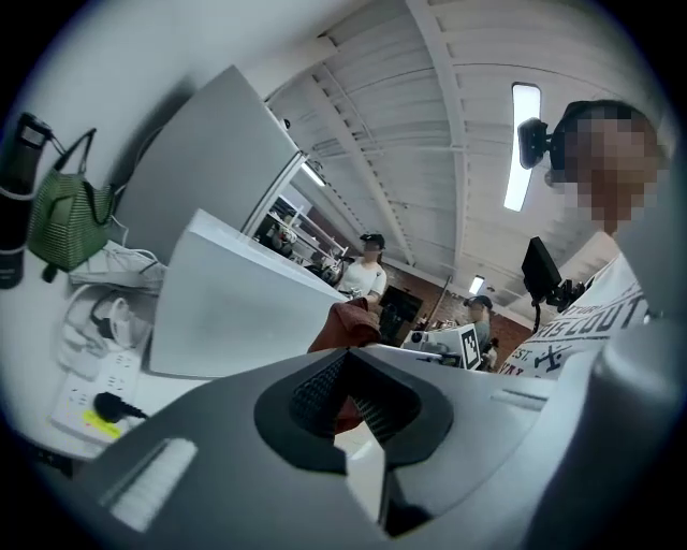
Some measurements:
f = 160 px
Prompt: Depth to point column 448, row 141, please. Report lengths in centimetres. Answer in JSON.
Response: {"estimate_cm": 133.7}

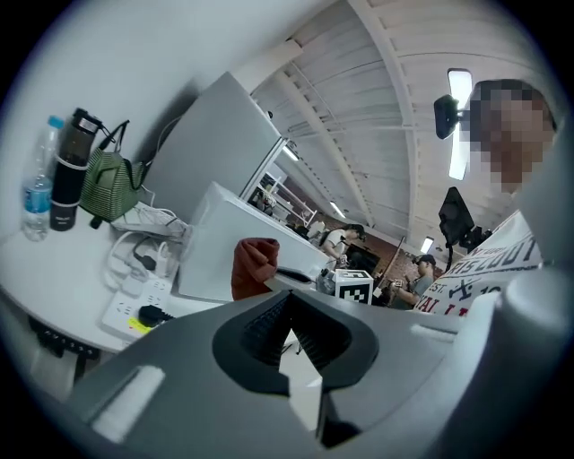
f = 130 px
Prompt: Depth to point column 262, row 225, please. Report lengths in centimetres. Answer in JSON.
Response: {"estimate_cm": 30.2}

